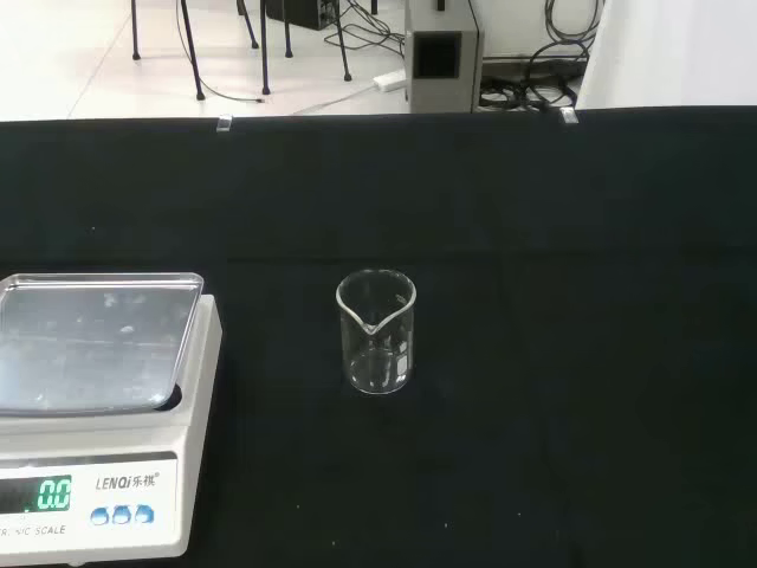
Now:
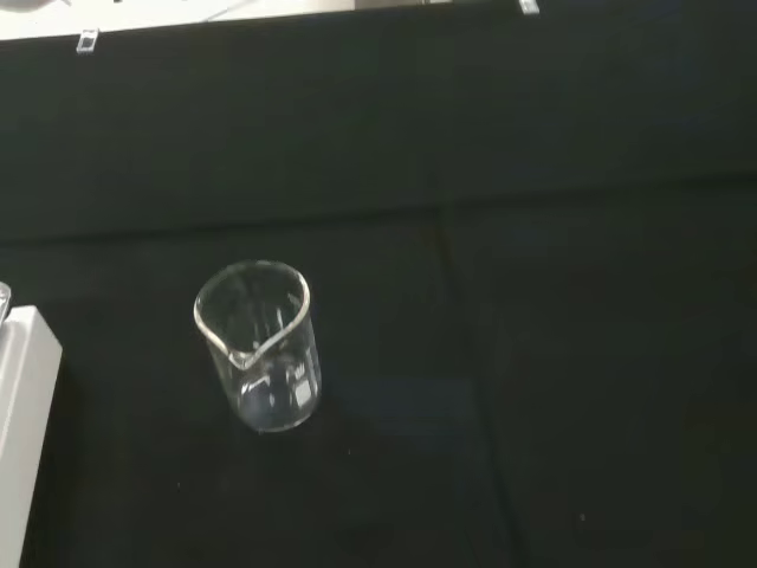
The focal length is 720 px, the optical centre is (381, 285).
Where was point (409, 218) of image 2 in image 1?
[474, 260]
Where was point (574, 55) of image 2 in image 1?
[602, 153]
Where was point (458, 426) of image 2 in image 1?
[512, 400]
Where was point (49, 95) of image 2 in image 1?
[198, 161]
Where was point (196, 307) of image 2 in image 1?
[338, 292]
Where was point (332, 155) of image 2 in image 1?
[415, 214]
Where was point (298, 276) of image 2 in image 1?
[408, 281]
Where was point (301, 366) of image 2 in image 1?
[403, 343]
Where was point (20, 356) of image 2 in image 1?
[206, 326]
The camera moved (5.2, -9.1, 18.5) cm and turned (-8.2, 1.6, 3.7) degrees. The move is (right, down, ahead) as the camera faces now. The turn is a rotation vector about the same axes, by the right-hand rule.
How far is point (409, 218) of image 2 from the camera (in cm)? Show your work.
Same point in image 1: (474, 260)
Lens distortion: small
Corrected for the turn = (474, 260) rotated by (8.2, -1.6, -3.7) degrees = (450, 150)
Disparity in y = 150 − 218 = -68 px
Pixels from centre = 150 − 285 = -135 px
Depth = (focal length × move down − pixels from centre × move ahead) ÷ disparity = (720 × (-9.1) − (-135) × 18.5) ÷ (-68) = (-6552 − (-2497.5)) ÷ (-68) = -4054.5 ÷ (-68) = 59.6 cm
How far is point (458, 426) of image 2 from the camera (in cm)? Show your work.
Same point in image 1: (512, 400)
Lens distortion: small
Corrected for the turn = (512, 400) rotated by (8.2, -1.6, -3.7) degrees = (494, 288)
Disparity in y = 288 − 426 = -138 px
Pixels from centre = 288 − 285 = 3 px
Depth = (focal length × move down − pixels from centre × move ahead) ÷ disparity = (720 × (-9.1) − 3 × 18.5) ÷ (-138) = (-6552 − 55.5) ÷ (-138) = -6607.5 ÷ (-138) = 47.9 cm
